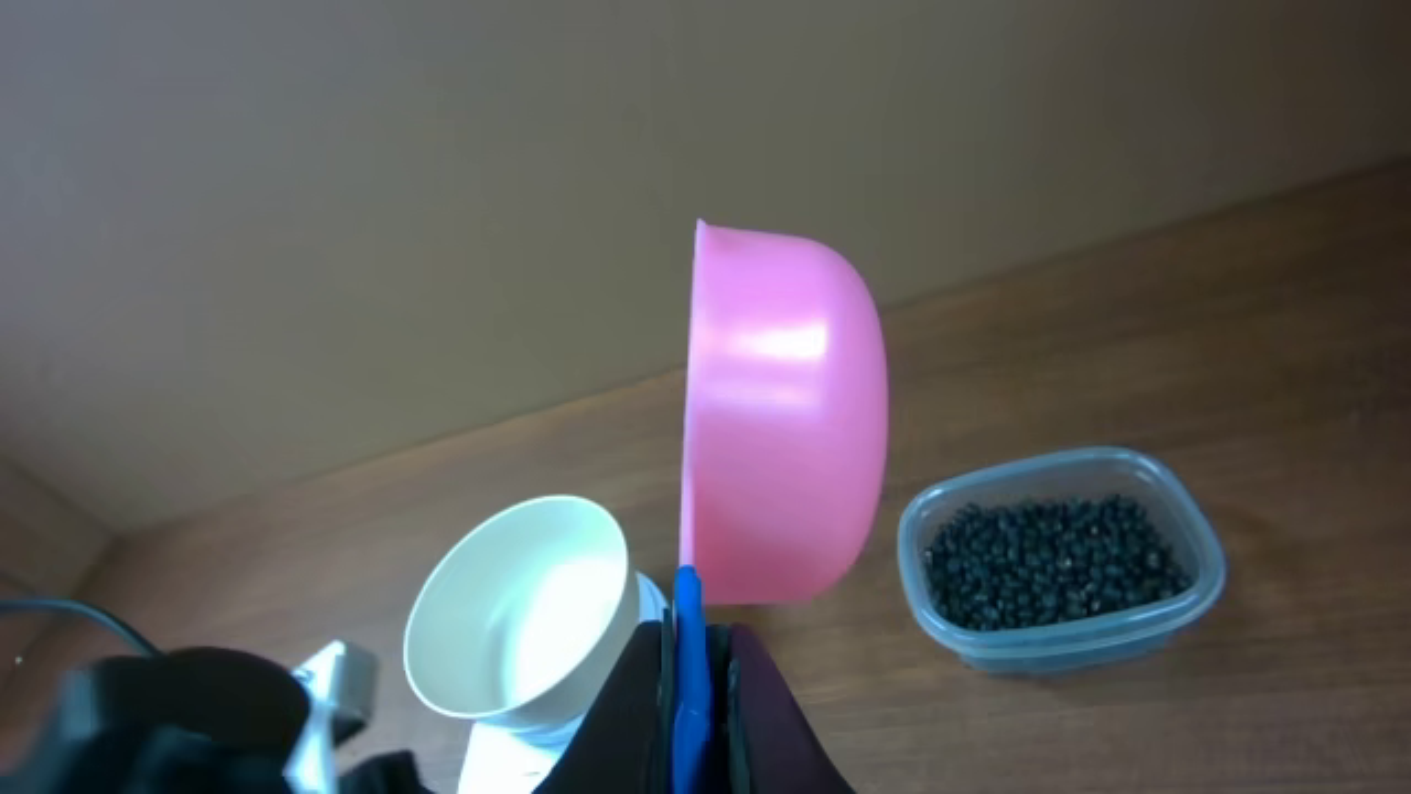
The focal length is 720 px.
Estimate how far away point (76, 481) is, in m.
0.906
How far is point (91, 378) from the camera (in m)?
0.793
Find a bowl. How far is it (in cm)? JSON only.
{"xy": [1090, 473], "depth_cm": 43.2}
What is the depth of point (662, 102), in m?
0.586
